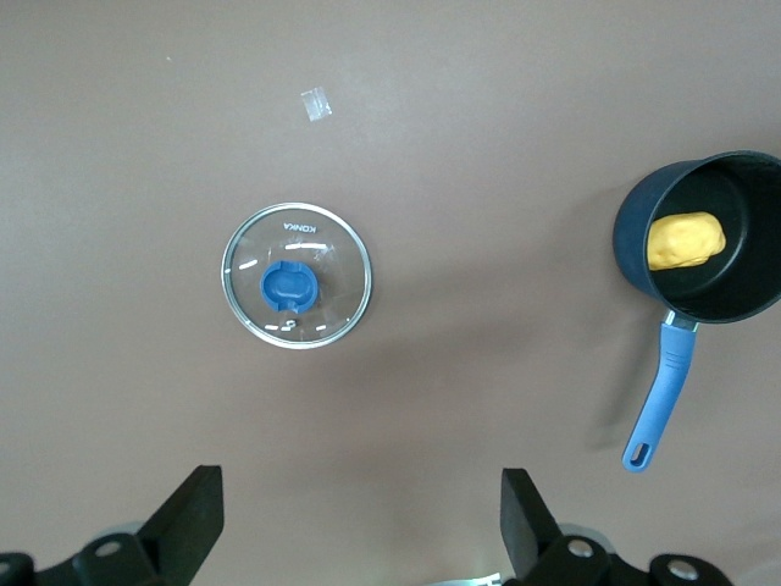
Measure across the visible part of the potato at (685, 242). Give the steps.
Physical span ≈ 5.8 cm
Opposite edges: (682, 213), (688, 267)
Span in the image = √((688 − 682)² + (267 − 213)²) = 54 px
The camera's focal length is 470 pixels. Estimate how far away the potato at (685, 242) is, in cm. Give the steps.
Depth = focal length × physical span / span in the image = 470 × 5.8 / 54 = 50.5 cm
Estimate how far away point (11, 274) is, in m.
0.544
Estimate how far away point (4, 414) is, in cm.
58.6
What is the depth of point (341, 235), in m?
0.537
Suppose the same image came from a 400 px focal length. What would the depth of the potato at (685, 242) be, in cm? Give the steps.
Depth = focal length × physical span / span in the image = 400 × 5.8 / 54 = 43.0 cm
